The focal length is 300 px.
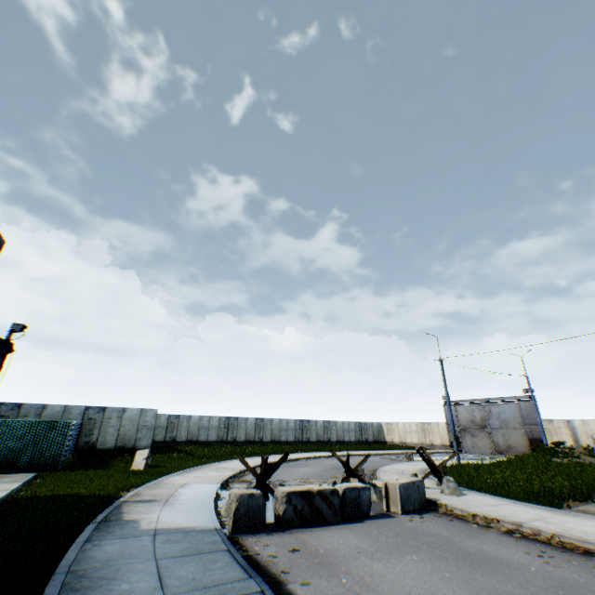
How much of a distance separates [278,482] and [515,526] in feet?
31.7

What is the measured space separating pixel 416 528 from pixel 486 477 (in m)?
8.79

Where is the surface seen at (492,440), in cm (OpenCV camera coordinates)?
(2314, 1695, 3534)

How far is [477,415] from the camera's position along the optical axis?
3738 cm

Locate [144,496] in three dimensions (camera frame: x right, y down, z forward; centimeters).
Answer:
(-520, 678, 1011)

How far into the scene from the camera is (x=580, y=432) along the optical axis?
94.2 ft

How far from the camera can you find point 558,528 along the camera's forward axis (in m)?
7.71

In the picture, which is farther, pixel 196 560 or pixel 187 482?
pixel 187 482

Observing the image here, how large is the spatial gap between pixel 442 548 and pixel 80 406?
24.2 m

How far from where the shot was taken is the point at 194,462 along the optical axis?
19.7m

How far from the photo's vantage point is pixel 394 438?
1858 inches

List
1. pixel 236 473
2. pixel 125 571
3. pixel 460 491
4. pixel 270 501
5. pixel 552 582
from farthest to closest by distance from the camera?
pixel 236 473, pixel 460 491, pixel 270 501, pixel 552 582, pixel 125 571

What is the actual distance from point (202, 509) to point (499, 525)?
8.55 m

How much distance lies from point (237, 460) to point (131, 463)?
6.88m

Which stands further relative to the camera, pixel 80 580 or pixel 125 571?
pixel 125 571

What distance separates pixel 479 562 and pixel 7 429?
20.3 metres

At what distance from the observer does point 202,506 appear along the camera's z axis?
358 inches

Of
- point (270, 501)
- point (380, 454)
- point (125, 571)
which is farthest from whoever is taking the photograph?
point (380, 454)

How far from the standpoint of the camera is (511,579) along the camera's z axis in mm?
5410

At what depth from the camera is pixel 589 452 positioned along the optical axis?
75.3 ft

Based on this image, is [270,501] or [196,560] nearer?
[196,560]

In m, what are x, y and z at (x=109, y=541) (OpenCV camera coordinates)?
(-3.92, 5.09, 6.20)

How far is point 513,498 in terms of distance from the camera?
36.9ft
